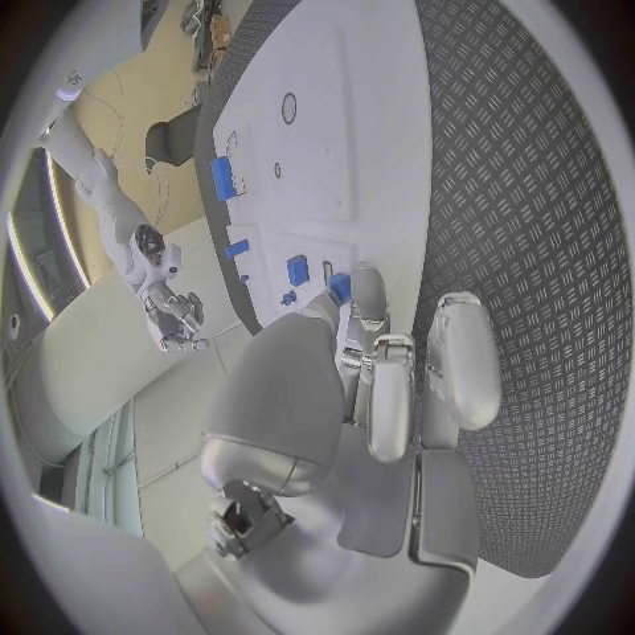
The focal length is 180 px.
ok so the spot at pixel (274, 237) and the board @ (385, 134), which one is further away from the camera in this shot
spot at pixel (274, 237)
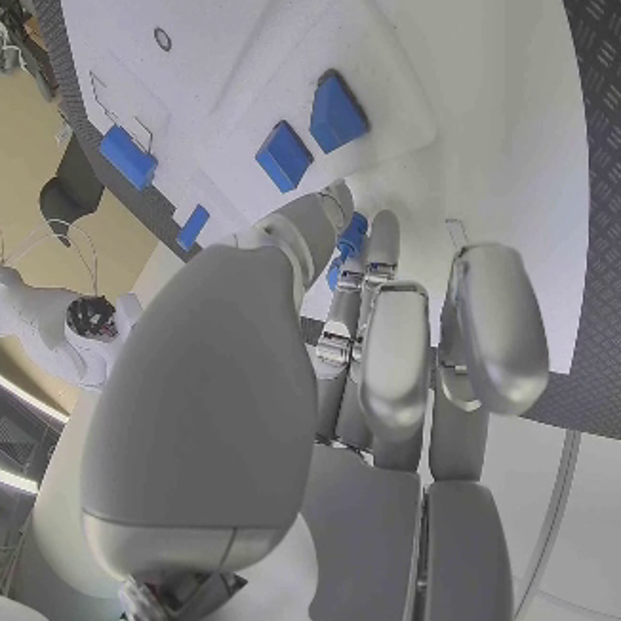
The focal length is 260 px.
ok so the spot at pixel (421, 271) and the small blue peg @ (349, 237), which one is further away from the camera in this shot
spot at pixel (421, 271)
